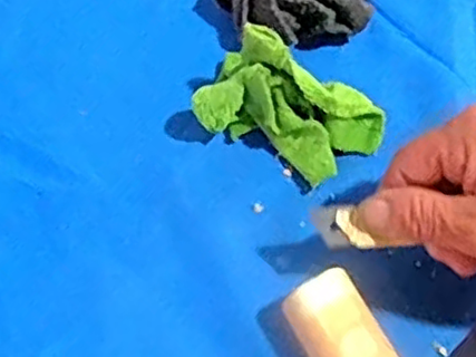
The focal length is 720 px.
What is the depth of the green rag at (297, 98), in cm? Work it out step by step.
Endpoints: (225, 54), (370, 155)
Physical span ≈ 9.7 cm
Span in the image = √((370 - 225)² + (155 - 54)²) = 177 px
Distance from the camera = focal length · physical span / span in the image = 720 · 9.7 / 177 = 39.5 cm
